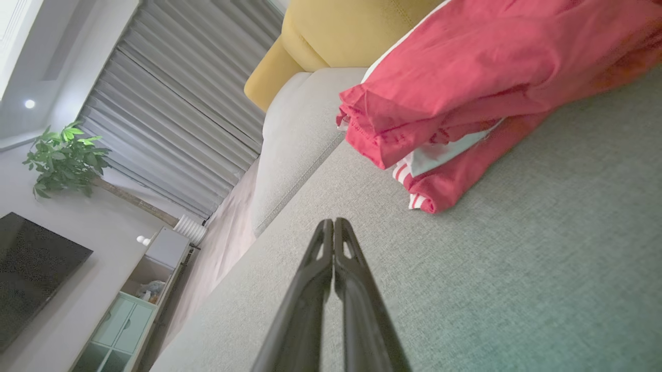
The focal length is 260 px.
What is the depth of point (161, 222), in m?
3.137
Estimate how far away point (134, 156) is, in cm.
337.1
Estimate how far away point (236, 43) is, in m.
3.016
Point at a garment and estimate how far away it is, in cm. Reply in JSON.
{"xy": [502, 58], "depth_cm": 12.4}
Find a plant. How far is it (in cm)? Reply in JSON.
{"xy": [68, 159], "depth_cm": 249.2}
